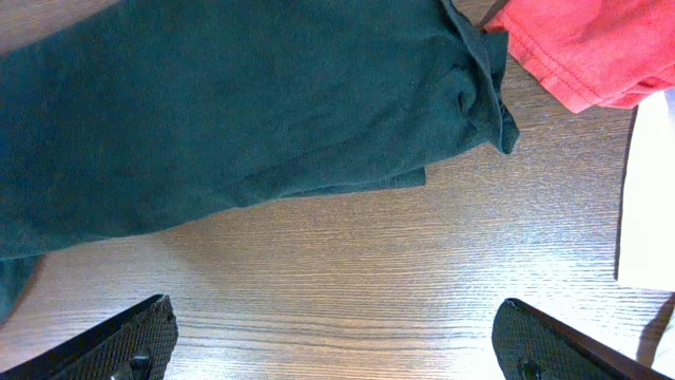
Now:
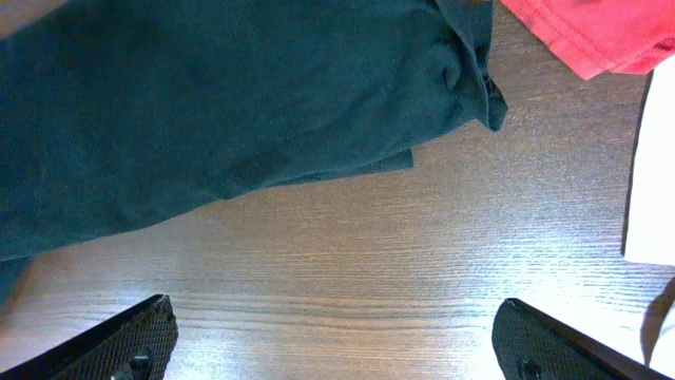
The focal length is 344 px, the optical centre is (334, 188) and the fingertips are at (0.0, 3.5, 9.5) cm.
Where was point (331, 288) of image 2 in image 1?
[333, 308]
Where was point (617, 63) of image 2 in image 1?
[604, 99]
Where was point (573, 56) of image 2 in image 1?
[562, 91]
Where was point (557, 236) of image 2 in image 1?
[552, 260]
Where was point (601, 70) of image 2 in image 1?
[589, 104]
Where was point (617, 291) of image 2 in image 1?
[612, 315]
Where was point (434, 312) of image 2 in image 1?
[433, 334]
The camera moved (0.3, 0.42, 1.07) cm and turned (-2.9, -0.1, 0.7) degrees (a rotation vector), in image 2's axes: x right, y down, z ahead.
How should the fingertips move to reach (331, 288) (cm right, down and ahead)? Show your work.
Same point in image 1: (333, 308)
Lens distortion: small
Corrected for the turn = (333, 308) rotated by (2.9, 0.1, -0.7) degrees = (335, 289)
Shift in x = 335 − 331 = 4 px, too small to triangulate
Estimated depth ≈ 28.4 cm
Right of the camera = (x − centre x) × depth ÷ focal length = (331 − 334) × 28.4 ÷ 344 = -0.2 cm
Down from the camera = (y − centre y) × depth ÷ focal length = (288 − 188) × 28.4 ÷ 344 = 8.3 cm
Offset = (right, down, depth) − fingertips = (-0.2, 8.3, 28.4) − (0.0, 3.5, 9.5) = (-0.2, 4.8, 18.9) cm
Between the fingers? no
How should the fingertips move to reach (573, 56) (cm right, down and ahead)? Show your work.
Same point in image 1: (562, 91)
Lens distortion: small
Corrected for the turn = (562, 91) rotated by (2.9, 0.1, -0.7) degrees = (565, 69)
Shift in y = 69 − 56 = 13 px
Pixels from centre = 69 − 188 = -119 px
Depth = (focal length × move down − pixels from centre × move ahead) ÷ shift = (344 × 0.42 − (-119) × 1.07) ÷ 13 = (144.48 − (-127.33)) ÷ 13 = 271.81 ÷ 13 = 20.9 cm
Right of the camera ≈ 14.8 cm
Down from the camera ≈ -8.1 cm
Offset = (right, down, depth) − fingertips = (14.8, -8.1, 20.9) − (0.0, 3.5, 9.5) = (14.8, -11.6, 11.4) cm
Between the fingers? no
